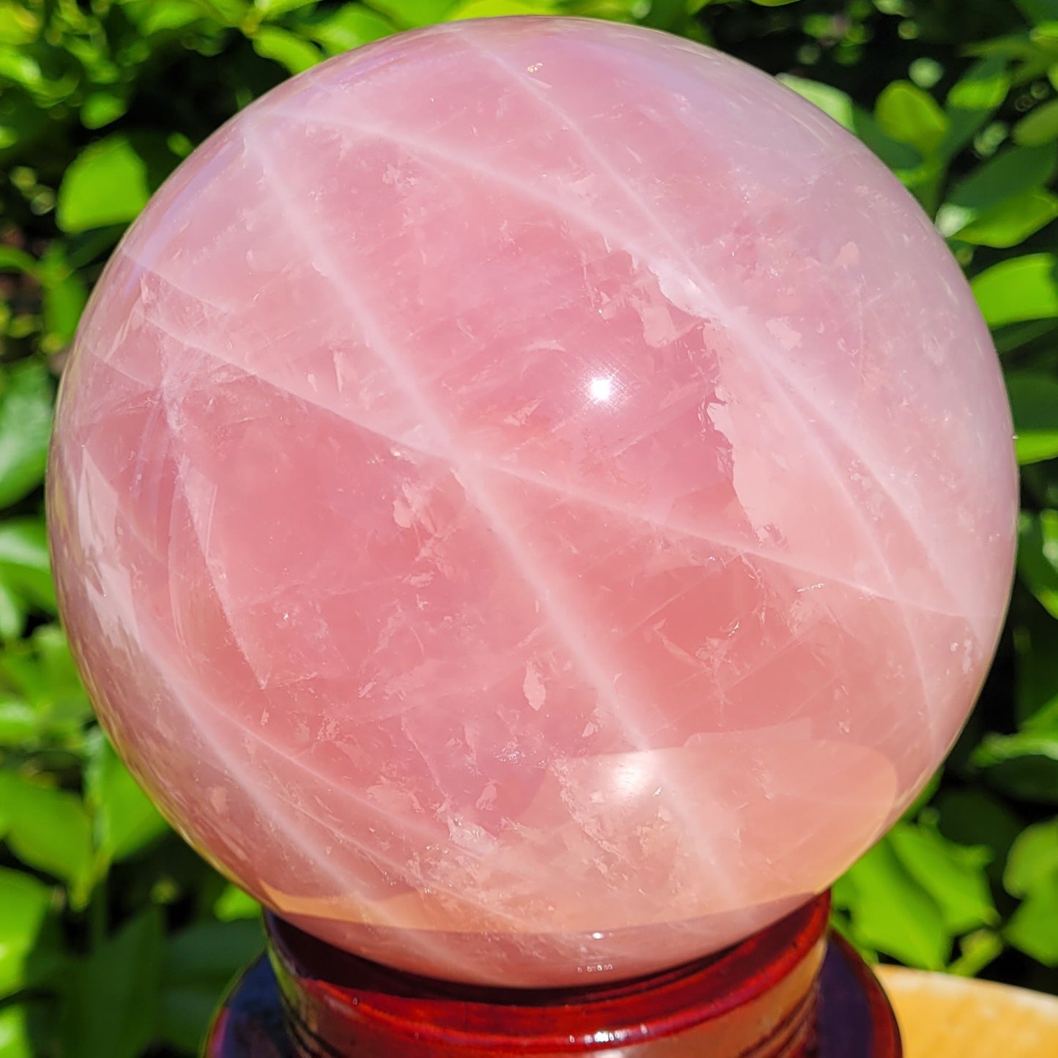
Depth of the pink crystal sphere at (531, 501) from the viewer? The depth is 234 mm.
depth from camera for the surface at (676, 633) It's 238 mm away.
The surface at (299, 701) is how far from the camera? Maybe 244 mm.
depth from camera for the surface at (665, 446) The surface at (665, 446) sits about 236 mm away.
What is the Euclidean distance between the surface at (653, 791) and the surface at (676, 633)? Roughly 22 mm.
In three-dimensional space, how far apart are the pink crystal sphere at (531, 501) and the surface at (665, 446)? Best guess: 19 mm.
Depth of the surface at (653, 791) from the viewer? About 244 mm from the camera.
